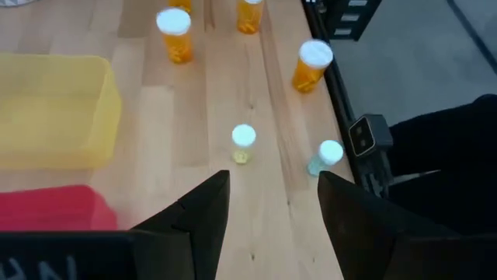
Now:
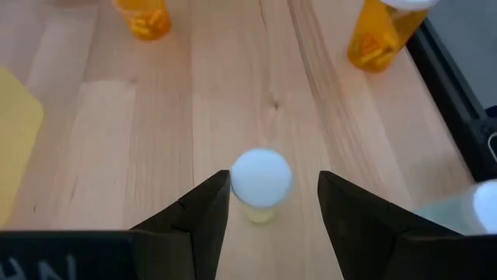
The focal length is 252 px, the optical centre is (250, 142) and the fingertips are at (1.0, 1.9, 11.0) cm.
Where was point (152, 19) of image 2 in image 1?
[182, 53]
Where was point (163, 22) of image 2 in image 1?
[188, 54]
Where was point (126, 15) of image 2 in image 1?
[167, 48]
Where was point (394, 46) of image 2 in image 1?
[315, 80]
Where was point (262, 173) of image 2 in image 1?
[244, 134]
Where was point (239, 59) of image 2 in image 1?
[232, 80]
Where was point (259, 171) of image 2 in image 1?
[243, 133]
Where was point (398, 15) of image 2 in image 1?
[313, 68]
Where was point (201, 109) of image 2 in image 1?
[211, 107]
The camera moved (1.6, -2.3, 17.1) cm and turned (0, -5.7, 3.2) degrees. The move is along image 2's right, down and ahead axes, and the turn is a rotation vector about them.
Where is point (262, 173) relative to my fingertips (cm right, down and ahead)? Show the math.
Match in image 1: (244, 134)
Lens distortion: small
Corrected for the turn = (244, 134) rotated by (0, 5.7, -3.2) degrees = (269, 134)
Parallax in y = 134 - 173 = -39 px
Pixels from centre = 134 - 142 = -8 px
Depth = (focal length * move down - pixels from centre * move ahead) / parallax = (252 * (-2.3) - (-8) * 17.1) / (-39) = (-579.6 - (-136.8)) / (-39) = -442.8 / (-39) = 11.4 cm
Right of the camera = (x - centre x) * depth / focal length = (262 - 250) * 11.4 / 252 = 0.5 cm
Down from the camera = (y - centre y) * depth / focal length = (173 - 142) * 11.4 / 252 = 1.4 cm
From the fingertips = (right, down, depth) - fingertips = (0.5, 1.4, 11.4) - (1.0, 1.9, 11.0) = (-0.5, -0.5, 0.4) cm
Between the fingers? maybe
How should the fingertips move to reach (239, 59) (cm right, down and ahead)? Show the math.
Match in image 1: (232, 80)
Lens distortion: small
Corrected for the turn = (232, 80) rotated by (0, 5.7, -3.2) degrees = (254, 81)
Parallax in y = 81 - 59 = 22 px
Pixels from centre = 81 - 142 = -61 px
Depth = (focal length * move down - pixels from centre * move ahead) / parallax = (252 * (-2.3) - (-61) * 17.1) / 22 = (-579.6 - (-1043.1)) / 22 = 463.5 / 22 = 21.1 cm
Right of the camera = (x - centre x) * depth / focal length = (239 - 250) * 21.1 / 252 = -0.9 cm
Down from the camera = (y - centre y) * depth / focal length = (59 - 142) * 21.1 / 252 = -6.9 cm
From the fingertips = (right, down, depth) - fingertips = (-0.9, -6.9, 21.1) - (1.0, 1.9, 11.0) = (-1.9, -8.8, 10.1) cm
Between the fingers? no
